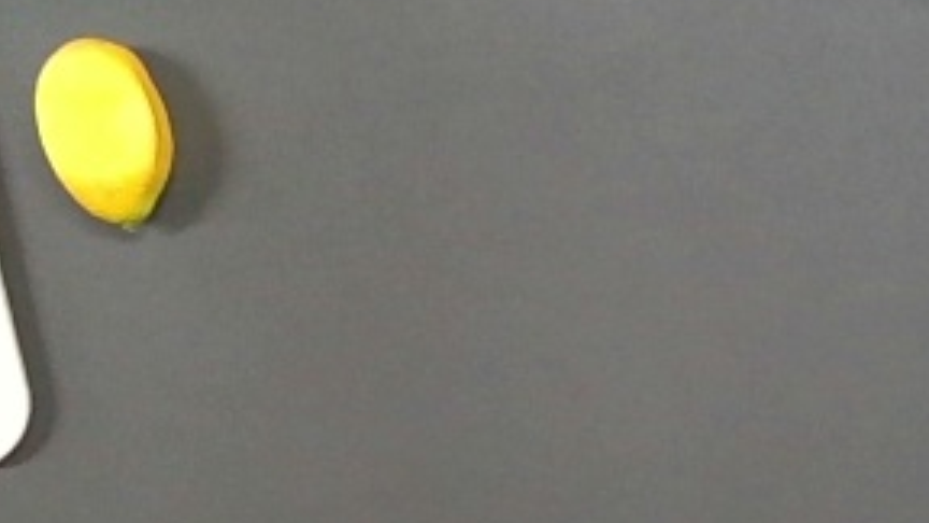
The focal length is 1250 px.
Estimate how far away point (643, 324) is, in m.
0.617
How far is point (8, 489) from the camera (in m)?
0.631
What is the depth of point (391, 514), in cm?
63.5
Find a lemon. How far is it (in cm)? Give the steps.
Location: (101, 121)
Endpoints: (62, 45), (148, 215)
Size in pixels = √((148 - 62)² + (215 - 45)²) = 191 px
Real size ≈ 8.3 cm
Depth = focal length × real size / size in pixels = 1250 × 8.3 / 191 = 54.3 cm
